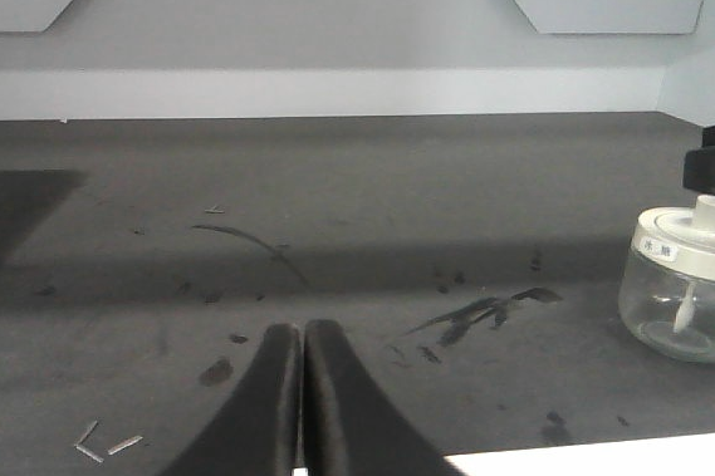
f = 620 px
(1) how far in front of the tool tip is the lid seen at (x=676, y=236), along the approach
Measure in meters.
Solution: Estimated 0.249 m.
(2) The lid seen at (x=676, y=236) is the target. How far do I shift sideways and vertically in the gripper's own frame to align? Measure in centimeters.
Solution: It's 23.7 cm right and 8.8 cm down.
